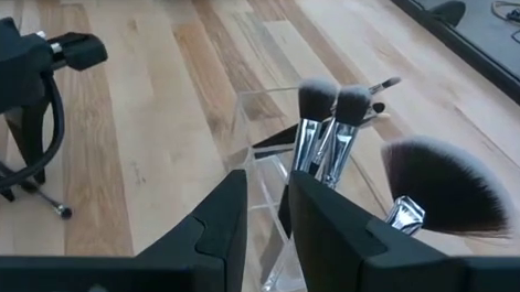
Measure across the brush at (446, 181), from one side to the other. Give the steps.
True size ≈ 4.4 cm
Edge pixels: (445, 232), (447, 143)
Apparent size = √((447 − 445)² + (232 − 143)²) = 89 px
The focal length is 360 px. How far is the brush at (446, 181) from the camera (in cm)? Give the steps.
Distance = focal length × true size / apparent size = 360 × 4.4 / 89 = 17.8 cm
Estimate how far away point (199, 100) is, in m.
0.37
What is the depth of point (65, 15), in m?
0.45
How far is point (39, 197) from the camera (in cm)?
27.2
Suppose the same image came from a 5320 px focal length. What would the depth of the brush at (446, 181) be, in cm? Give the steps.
Distance = focal length × true size / apparent size = 5320 × 4.4 / 89 = 263.0 cm
